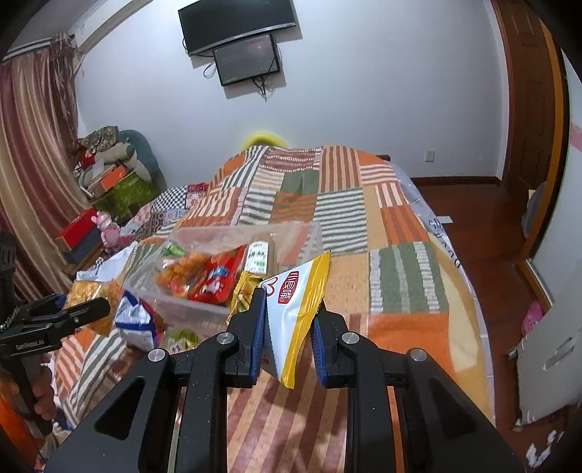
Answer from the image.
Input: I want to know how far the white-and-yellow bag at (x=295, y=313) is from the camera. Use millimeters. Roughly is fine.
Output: 97 mm
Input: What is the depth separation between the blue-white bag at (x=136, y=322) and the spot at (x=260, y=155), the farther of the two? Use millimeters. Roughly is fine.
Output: 497 mm
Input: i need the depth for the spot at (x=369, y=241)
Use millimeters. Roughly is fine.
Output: 356 mm
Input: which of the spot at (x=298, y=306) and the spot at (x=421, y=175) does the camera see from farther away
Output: the spot at (x=421, y=175)
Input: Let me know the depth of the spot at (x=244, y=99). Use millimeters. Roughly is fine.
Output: 1282 mm
